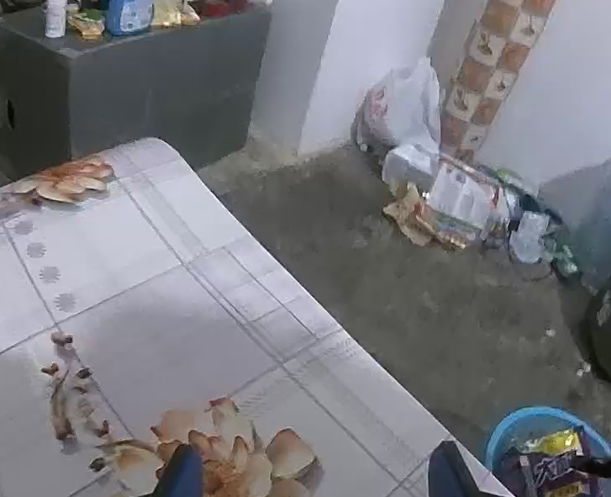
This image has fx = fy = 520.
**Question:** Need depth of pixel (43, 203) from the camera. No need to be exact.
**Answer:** 0.4 m.

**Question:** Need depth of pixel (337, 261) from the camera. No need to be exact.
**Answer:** 1.1 m.

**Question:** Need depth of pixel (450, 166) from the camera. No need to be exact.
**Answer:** 1.4 m.

